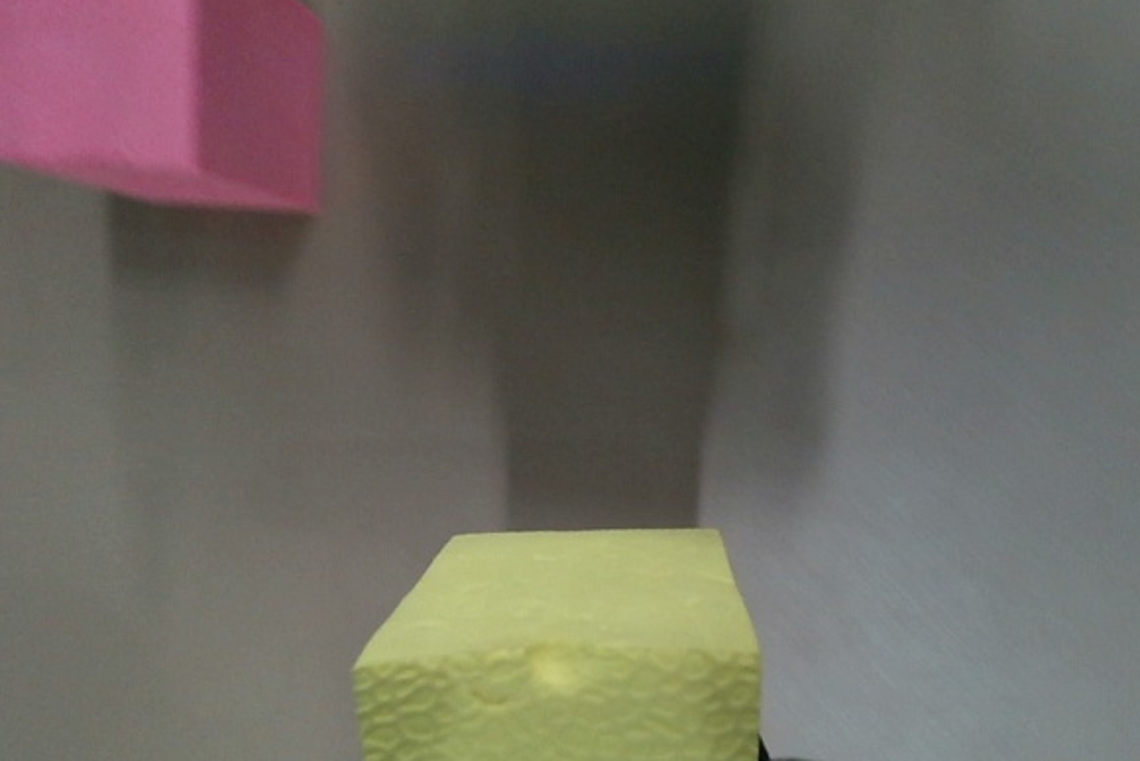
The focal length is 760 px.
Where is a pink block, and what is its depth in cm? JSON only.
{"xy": [164, 81], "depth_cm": 17.9}
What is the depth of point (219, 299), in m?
0.253
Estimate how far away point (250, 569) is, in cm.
26.4
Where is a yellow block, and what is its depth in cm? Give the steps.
Location: (557, 691)
Endpoints: (360, 717), (757, 717)
Size in pixels = 757 − 360 = 397 px
Physical size ≈ 5.7 cm
Depth = focal length × physical size ÷ size in pixels = 760 × 5.7 ÷ 397 = 10.9 cm
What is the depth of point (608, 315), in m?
0.231
